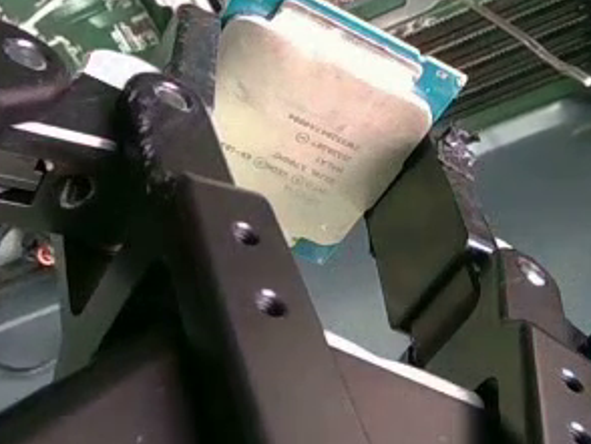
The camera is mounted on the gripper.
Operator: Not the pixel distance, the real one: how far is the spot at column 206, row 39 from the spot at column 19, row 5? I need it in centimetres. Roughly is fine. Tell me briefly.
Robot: Approximately 15 centimeters.
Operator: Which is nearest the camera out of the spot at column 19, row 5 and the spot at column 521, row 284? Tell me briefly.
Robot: The spot at column 521, row 284 is the nearer one.
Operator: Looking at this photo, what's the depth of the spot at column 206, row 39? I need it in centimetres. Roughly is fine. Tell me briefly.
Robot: 13 centimeters from the camera.
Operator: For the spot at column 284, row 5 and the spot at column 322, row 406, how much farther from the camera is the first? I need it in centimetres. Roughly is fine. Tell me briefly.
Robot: Just about 6 centimeters.
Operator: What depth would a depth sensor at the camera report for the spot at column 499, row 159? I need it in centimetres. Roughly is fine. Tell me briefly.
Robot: 29 centimeters, roughly.
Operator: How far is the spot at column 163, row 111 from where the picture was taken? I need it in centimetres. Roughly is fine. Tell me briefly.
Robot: 11 centimeters from the camera.
